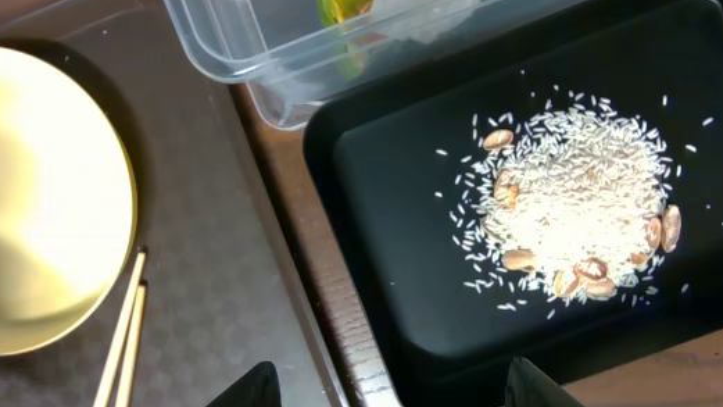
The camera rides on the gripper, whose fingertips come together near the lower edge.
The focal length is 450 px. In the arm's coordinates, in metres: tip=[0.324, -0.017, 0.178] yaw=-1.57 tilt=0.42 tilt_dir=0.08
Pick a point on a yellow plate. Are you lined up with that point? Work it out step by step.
Yellow plate: pixel (38, 174)
Spot straight below the gripper: (396, 286)
Gap right in the picture ~ -0.229 m
Gap up in the picture ~ 0.069 m
Picture right, in the arm's axes = (cos(yaw), sin(yaw)) = (cos(-1.57), sin(-1.57)) = (0.001, -1.000)
Picture up, in the arm's axes = (-sin(yaw), cos(yaw)) = (1.000, 0.001)
Move = gap right * picture right + gap up * picture up = -0.229 * (0.001, -1.000) + 0.069 * (1.000, 0.001) = (0.069, 0.229) m
New position = tip + move = (0.324, -0.017) + (0.069, 0.229) = (0.393, 0.212) m
Distance to move = sqrt(0.069**2 + 0.229**2) = 0.239 m
Lined up (within 0.02 m)? 0.239 >= 0.02, so no
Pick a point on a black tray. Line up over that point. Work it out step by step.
Black tray: pixel (719, 47)
Spot straight below the gripper: (396, 286)
Gap right in the picture ~ 0.192 m
Gap up in the picture ~ 0.145 m
Picture right, in the arm's axes = (cos(yaw), sin(yaw)) = (cos(-1.57), sin(-1.57)) = (0.001, -1.000)
Picture up, in the arm's axes = (-sin(yaw), cos(yaw)) = (1.000, 0.001)
Move = gap right * picture right + gap up * picture up = 0.192 * (0.001, -1.000) + 0.145 * (1.000, 0.001) = (0.145, -0.192) m
New position = tip + move = (0.324, -0.017) + (0.145, -0.192) = (0.469, -0.209) m
Distance to move = sqrt(0.145**2 + (-0.192)**2) = 0.241 m
Lined up to begin with (within 0.02 m)? 0.241 >= 0.02, so no
